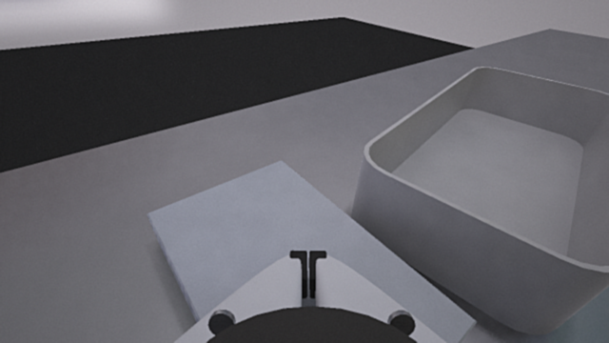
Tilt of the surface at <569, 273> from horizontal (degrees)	90
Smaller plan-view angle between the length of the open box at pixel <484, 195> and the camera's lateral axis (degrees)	49
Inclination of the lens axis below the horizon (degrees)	37
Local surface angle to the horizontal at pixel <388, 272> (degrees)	0
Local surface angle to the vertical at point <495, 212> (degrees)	90
